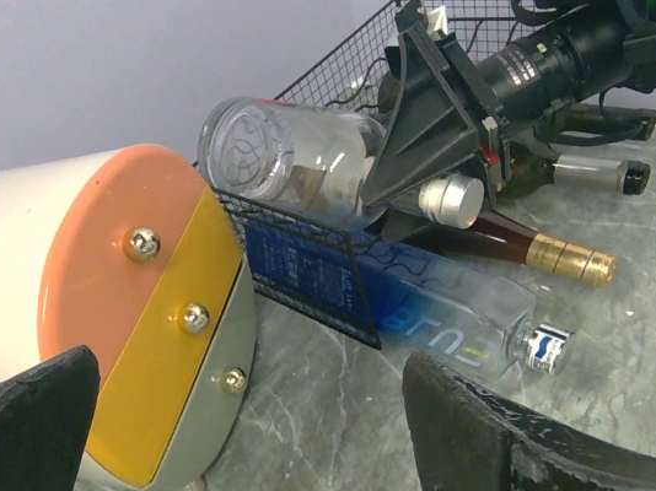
(1) Does hugging the left side of the frame give more or less clearance from the gold cap located at column 555, row 254 than hugging the right side?
Solution: more
(2) To slide the wine bottle located at column 498, row 238 to the horizontal centre of the photo, which way should it move, right or left?
Solution: left
(3) If the wine bottle located at column 498, row 238 is the target, is a leftward correction in the camera view the wrong move?
Solution: yes
(4) Does dragging the gold cap located at column 555, row 254 leftward take it away from the middle of the image?
Solution: no
